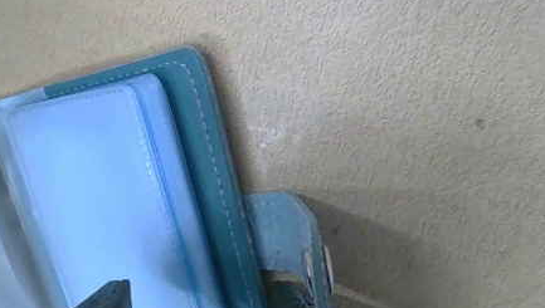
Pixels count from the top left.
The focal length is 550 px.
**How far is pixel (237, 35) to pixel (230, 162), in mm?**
roughly 31 mm

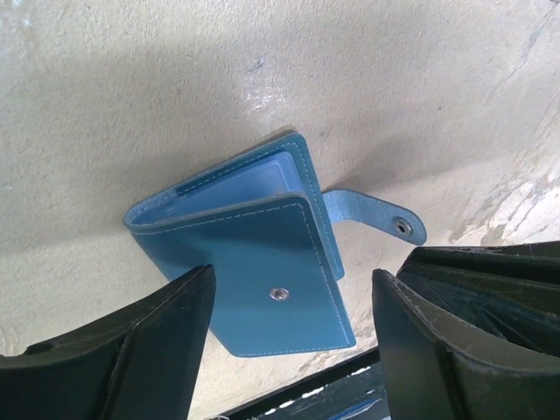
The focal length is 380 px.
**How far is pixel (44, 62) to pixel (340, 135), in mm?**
roughly 115 mm

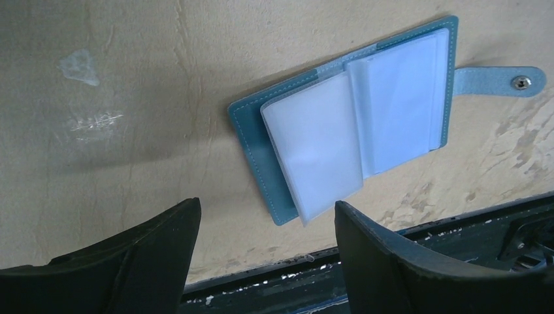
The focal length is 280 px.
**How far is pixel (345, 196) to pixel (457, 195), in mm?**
roughly 160 mm

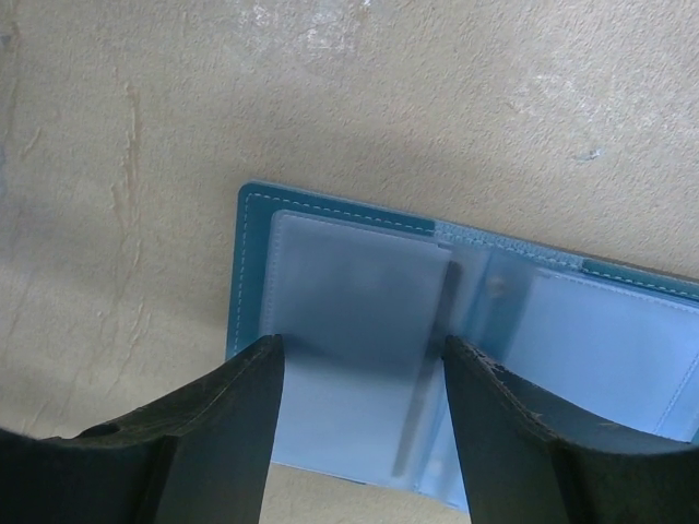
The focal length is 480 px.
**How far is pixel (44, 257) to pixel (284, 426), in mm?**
roughly 104 mm

